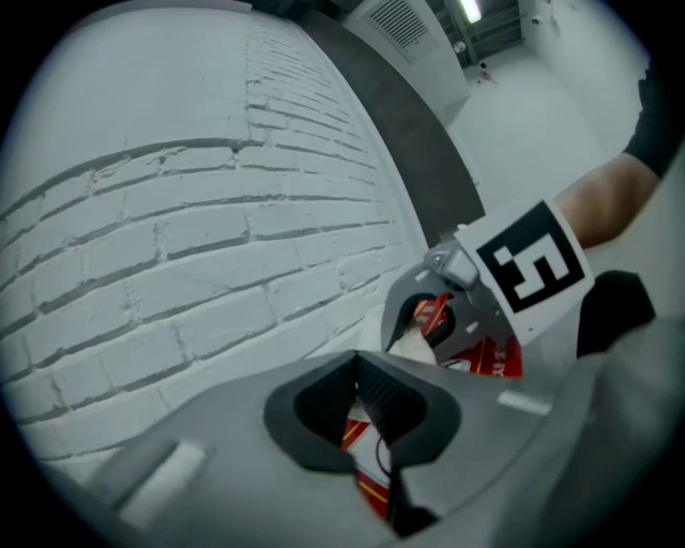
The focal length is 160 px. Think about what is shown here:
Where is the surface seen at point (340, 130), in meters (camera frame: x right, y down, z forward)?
(-0.023, -0.432, 0.400)

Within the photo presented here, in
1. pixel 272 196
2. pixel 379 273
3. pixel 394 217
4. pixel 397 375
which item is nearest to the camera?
pixel 397 375

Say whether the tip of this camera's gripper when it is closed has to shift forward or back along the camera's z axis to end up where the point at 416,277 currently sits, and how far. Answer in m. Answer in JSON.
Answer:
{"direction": "forward", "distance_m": 0.033}

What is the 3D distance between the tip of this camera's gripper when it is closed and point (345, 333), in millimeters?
178

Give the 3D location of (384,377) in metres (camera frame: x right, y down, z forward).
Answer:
(0.020, 0.058, 0.077)

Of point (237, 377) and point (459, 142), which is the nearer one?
point (237, 377)

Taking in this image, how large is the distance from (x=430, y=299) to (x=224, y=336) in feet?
0.779

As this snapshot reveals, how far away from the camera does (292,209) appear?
257 mm

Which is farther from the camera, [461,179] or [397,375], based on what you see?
[461,179]

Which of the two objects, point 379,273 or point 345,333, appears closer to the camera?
point 345,333

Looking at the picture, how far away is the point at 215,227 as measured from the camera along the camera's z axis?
6.93 inches

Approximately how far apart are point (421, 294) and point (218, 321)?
0.759 feet

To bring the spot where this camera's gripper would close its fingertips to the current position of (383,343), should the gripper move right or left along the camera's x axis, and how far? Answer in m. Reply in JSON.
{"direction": "right", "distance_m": 0.031}

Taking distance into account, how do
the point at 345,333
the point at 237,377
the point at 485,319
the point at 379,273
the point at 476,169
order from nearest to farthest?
the point at 485,319 → the point at 237,377 → the point at 345,333 → the point at 379,273 → the point at 476,169

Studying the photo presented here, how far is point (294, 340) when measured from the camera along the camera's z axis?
21.9cm

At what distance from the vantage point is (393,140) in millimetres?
467

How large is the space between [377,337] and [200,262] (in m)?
0.237

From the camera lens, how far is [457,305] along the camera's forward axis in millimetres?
123

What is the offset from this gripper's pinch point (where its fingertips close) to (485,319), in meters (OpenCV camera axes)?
(0.108, -0.012, 0.000)

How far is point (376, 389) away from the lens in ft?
0.273

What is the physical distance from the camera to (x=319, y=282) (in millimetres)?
266

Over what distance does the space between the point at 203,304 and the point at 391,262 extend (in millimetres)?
386

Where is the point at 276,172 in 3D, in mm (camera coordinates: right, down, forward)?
(-128, -176, 248)

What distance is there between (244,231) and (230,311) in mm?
111

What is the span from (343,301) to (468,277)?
22.1cm

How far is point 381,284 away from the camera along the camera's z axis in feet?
1.201

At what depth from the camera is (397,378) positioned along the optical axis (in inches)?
2.70
